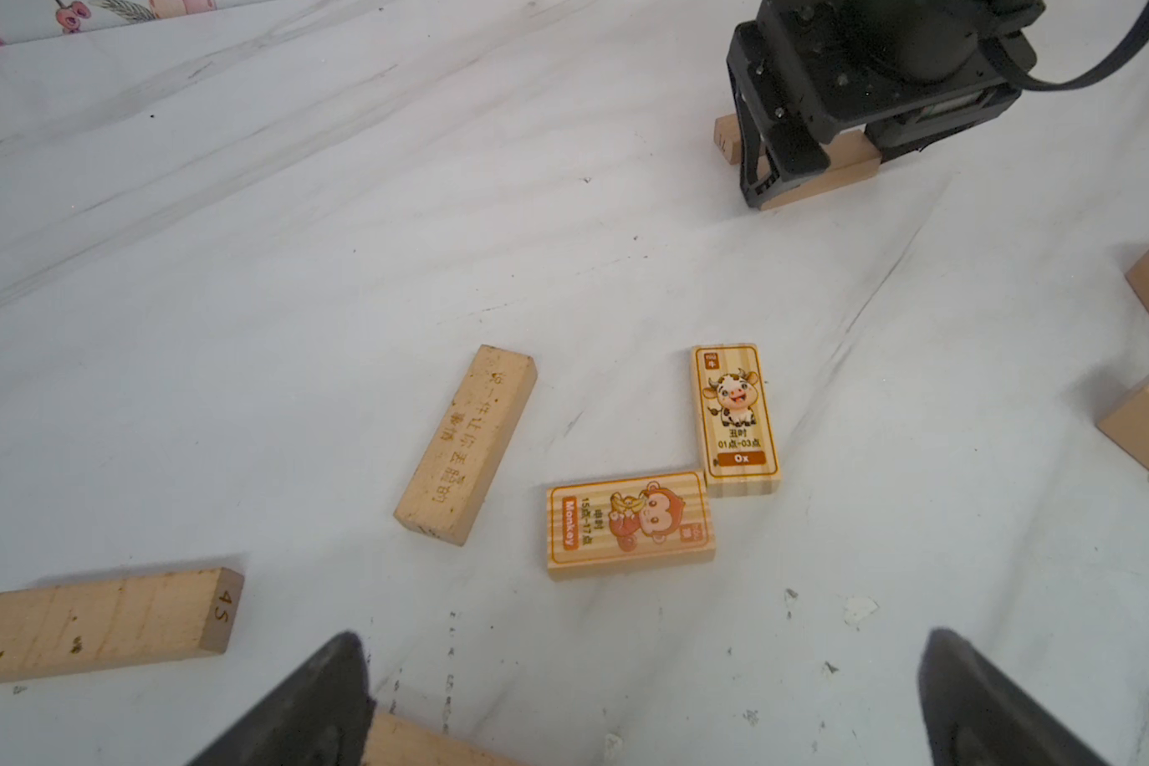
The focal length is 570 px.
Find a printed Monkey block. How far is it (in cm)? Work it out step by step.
Pixel: (629, 523)
Endpoints: (548, 534), (709, 514)
Apparent span = √((709 − 548)² + (534 − 514)²) = 162 px
Actual span ≈ 5.9 cm
Depth = focal length × actual span ÷ apparent span = 570 × 5.9 ÷ 162 = 20.8 cm
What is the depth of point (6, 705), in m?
0.19
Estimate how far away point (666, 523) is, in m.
0.20
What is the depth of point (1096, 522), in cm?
21.9
